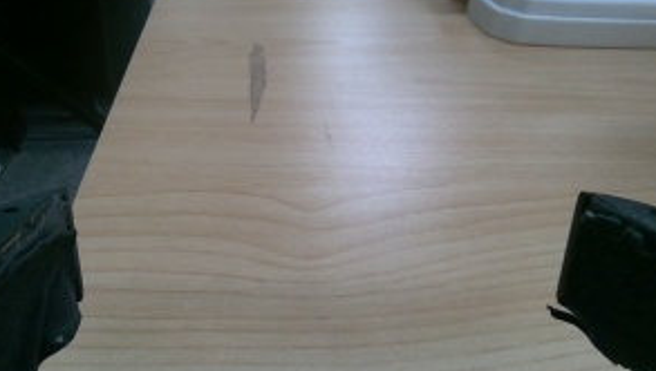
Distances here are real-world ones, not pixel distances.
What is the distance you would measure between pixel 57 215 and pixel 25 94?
4.749 ft

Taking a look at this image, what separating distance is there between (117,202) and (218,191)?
38 millimetres

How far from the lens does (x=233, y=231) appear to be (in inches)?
6.70

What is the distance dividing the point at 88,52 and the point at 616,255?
1360 mm

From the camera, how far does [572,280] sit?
89mm

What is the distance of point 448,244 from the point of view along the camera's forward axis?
0.18 m

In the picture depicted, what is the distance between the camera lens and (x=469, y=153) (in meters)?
0.23

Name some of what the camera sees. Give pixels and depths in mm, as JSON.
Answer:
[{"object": "grey scuff", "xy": [256, 77], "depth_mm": 267}]

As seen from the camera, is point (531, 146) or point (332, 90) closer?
point (531, 146)

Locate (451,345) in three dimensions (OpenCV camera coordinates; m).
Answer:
(0.035, 0.046, 0.144)

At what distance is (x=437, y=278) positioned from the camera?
16.4cm

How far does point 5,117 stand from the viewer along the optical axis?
118.9 centimetres

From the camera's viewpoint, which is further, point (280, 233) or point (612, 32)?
point (612, 32)

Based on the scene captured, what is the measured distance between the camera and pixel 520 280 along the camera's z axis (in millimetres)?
167

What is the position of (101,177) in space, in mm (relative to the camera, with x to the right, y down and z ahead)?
(-91, -3, 185)

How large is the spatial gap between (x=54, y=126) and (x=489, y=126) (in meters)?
1.40

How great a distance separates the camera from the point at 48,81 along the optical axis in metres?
1.18
